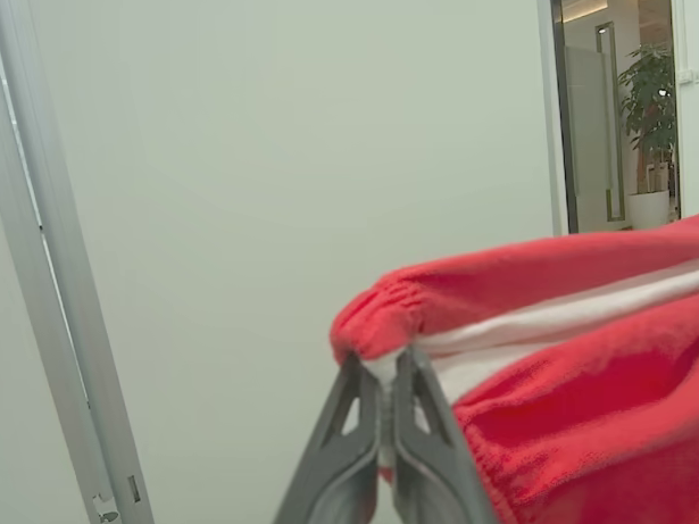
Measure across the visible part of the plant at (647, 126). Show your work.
True size ≈ 107.0 cm
Opposite edges: (644, 46), (651, 191)
Size in pixels = sqrt((651 - 644)^2 + (191 - 46)^2) = 145 px
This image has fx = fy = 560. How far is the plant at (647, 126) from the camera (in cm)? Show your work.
Distance = focal length * true size / size in pixels = 560 * 107.0 / 145 = 413.2 cm
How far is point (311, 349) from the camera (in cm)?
84.0
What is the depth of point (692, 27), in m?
3.60
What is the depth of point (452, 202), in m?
1.03
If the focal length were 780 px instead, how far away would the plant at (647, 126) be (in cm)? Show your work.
Distance = focal length * true size / size in pixels = 780 * 107.0 / 145 = 575.6 cm
